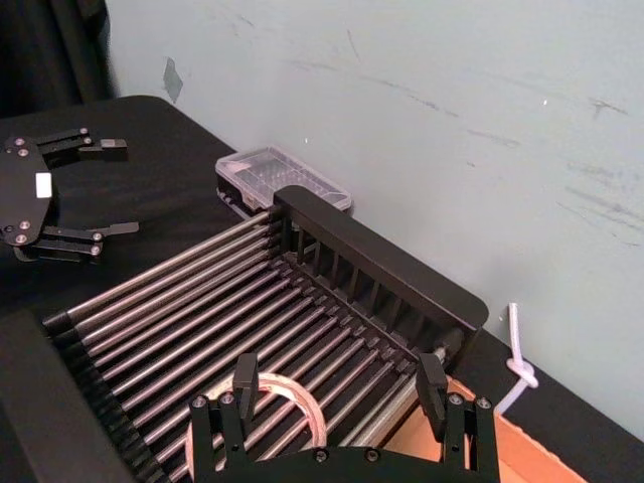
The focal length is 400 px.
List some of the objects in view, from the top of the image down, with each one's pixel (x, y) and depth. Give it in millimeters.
clear plastic box: [257, 174], 468 mm
black dish rack: [105, 385], 291 mm
copper ring: [287, 387], 297 mm
orange box: [522, 459], 273 mm

